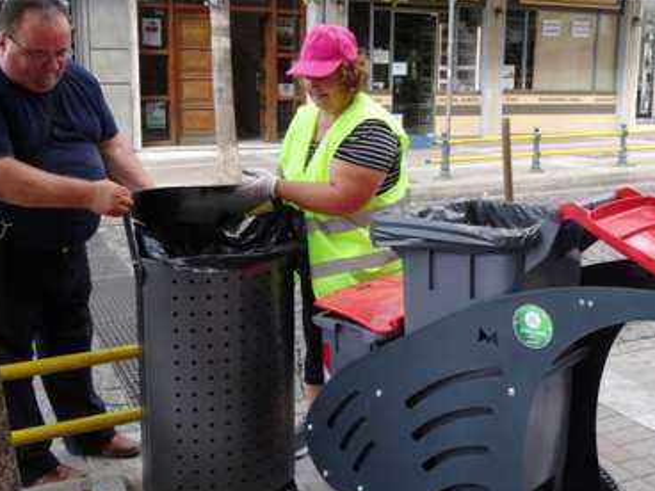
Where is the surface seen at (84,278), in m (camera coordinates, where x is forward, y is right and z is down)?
(3.58, -1.02, 0.14)

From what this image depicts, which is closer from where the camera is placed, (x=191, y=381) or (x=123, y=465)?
(x=191, y=381)

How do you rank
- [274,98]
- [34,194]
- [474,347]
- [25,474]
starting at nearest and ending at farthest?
[474,347] < [34,194] < [25,474] < [274,98]

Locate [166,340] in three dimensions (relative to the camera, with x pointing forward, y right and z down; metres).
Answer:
(2.99, -0.56, 0.33)

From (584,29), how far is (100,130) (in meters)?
17.7

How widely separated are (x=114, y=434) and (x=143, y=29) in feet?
40.1

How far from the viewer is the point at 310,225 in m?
3.25

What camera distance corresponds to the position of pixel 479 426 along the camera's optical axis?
246 cm

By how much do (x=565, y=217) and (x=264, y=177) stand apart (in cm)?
121

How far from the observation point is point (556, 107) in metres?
19.0

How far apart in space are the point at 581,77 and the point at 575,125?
1.11 meters

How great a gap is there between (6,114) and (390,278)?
151 centimetres

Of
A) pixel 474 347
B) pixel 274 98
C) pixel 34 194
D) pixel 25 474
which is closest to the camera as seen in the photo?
pixel 474 347

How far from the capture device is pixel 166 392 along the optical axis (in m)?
3.05

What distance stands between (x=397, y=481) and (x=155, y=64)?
13.5 m

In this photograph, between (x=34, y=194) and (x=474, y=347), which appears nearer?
(x=474, y=347)

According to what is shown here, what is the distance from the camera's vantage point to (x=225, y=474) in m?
3.16

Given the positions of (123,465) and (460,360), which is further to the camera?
(123,465)

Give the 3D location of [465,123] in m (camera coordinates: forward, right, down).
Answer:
(17.96, 2.93, -2.60)

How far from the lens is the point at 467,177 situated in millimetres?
12764

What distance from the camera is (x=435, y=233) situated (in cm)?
246

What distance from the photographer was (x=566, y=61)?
1900 cm

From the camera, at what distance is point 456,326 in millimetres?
2437
